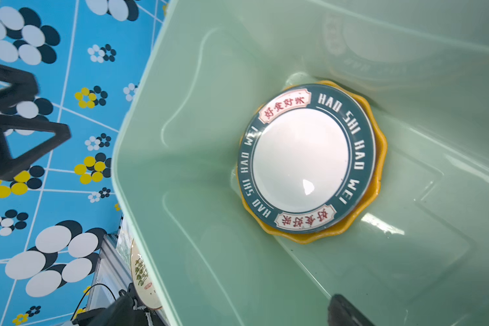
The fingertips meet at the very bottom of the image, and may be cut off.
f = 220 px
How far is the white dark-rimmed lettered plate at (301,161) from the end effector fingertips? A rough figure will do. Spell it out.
eight inches

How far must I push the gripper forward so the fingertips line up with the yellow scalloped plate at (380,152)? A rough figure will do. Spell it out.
six inches

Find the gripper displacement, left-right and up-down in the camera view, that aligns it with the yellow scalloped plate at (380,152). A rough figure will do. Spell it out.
six inches right / one inch up

